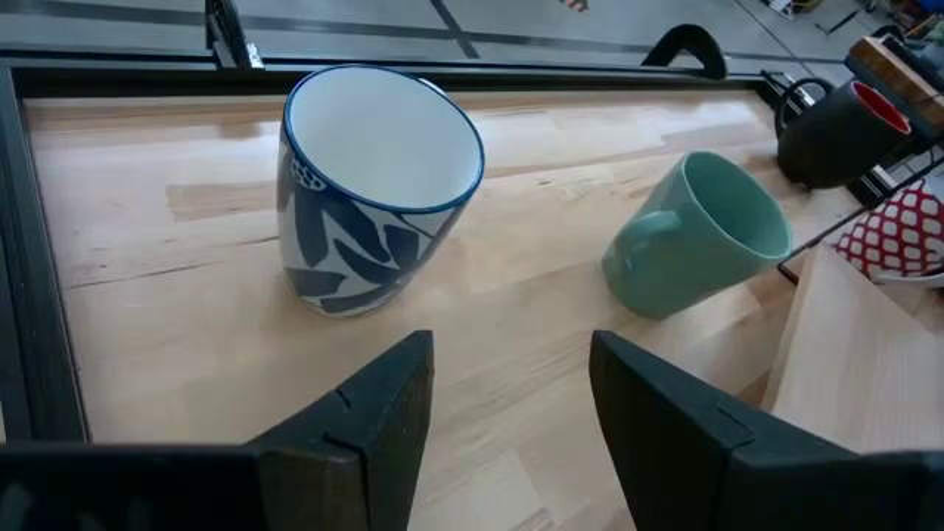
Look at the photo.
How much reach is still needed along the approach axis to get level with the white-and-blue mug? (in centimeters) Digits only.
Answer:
15.5
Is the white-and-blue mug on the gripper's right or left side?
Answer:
left
